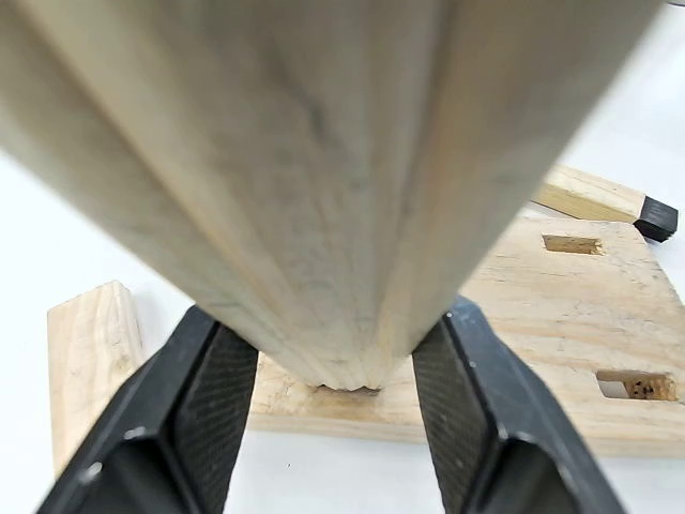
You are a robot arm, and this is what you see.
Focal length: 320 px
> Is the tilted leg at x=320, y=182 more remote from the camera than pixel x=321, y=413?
Nope.
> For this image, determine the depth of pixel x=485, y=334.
Approx. 6.2 cm.
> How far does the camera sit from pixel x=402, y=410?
Approx. 10.9 cm.
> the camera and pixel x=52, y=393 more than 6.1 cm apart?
Yep.
